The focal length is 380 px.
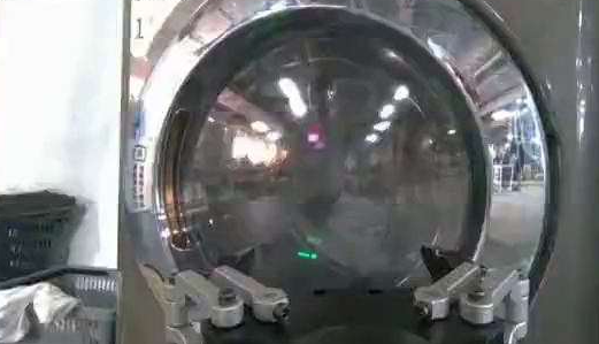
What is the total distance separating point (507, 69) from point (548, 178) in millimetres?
135

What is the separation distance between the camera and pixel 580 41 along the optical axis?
0.410 m

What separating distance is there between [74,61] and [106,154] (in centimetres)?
34.8

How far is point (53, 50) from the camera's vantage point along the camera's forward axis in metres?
1.345

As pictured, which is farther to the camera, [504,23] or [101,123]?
[101,123]

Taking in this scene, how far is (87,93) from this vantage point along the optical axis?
1309mm

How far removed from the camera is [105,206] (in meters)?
1.272

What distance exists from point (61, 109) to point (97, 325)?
749mm

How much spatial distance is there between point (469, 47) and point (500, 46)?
0.115 ft

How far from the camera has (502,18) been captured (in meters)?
0.425

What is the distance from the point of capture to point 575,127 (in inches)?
16.33

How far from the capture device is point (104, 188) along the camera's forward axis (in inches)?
50.26

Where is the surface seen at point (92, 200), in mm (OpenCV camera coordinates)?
(-674, 93, 1281)

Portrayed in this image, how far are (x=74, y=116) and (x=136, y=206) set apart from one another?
943 millimetres

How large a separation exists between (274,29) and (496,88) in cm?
28.8

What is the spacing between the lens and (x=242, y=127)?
551 millimetres

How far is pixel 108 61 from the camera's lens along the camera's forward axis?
130.3 centimetres

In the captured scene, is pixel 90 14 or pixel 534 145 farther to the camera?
pixel 90 14

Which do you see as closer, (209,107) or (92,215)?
(209,107)

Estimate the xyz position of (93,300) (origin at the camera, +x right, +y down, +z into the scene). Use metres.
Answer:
(-0.581, 0.364, 1.115)

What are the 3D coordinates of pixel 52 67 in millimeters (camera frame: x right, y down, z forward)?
(-846, -358, 1342)
